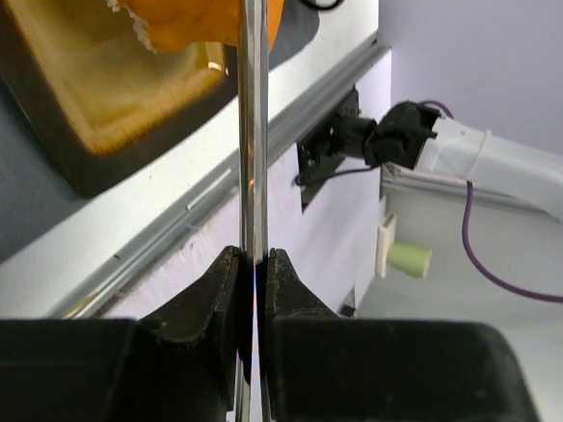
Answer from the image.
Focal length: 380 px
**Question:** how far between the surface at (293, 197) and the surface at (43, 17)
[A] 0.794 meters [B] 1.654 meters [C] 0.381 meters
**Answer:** [C]

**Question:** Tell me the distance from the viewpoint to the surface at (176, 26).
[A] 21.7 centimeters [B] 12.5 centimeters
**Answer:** [A]

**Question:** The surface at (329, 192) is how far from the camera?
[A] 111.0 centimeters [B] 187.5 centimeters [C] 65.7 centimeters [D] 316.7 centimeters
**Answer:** [C]

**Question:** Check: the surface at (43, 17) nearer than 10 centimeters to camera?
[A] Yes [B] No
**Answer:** [B]

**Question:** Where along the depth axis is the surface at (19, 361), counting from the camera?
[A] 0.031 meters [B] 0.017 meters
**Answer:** [A]

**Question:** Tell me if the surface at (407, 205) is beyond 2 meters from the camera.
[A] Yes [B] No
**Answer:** [B]

